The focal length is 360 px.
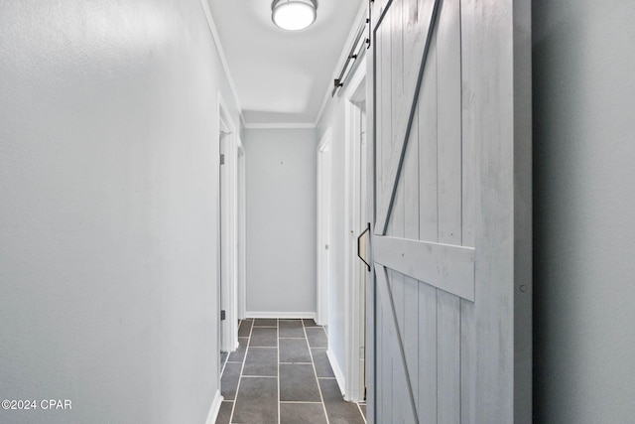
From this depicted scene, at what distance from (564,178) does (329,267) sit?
310 centimetres

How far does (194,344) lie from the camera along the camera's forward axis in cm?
185

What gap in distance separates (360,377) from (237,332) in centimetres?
173

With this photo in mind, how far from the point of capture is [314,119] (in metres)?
4.46

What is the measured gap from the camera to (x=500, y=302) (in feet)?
2.11

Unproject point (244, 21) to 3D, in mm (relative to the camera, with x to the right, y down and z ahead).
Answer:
(-439, -1148, 2178)

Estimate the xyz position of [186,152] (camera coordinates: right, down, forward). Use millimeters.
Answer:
(-610, -276, 1676)

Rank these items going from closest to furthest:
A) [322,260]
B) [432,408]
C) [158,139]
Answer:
[432,408] → [158,139] → [322,260]

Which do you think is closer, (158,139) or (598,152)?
(598,152)

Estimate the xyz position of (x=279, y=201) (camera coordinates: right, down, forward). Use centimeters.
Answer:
(-49, -14, 466)

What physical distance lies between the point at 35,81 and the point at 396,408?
127 cm

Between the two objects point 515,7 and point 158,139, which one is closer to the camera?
point 515,7

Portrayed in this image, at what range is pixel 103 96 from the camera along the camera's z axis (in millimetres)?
865

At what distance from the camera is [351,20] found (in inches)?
86.0

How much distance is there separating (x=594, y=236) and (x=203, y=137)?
194 cm

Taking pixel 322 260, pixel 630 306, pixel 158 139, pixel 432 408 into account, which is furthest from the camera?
pixel 322 260

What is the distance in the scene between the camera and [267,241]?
466 centimetres

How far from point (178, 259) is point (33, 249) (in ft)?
2.99

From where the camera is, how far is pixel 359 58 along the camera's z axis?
226cm

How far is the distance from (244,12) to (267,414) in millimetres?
2479

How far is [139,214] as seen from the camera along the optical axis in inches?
42.9

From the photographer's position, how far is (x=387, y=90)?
128 cm

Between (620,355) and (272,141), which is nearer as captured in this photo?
(620,355)
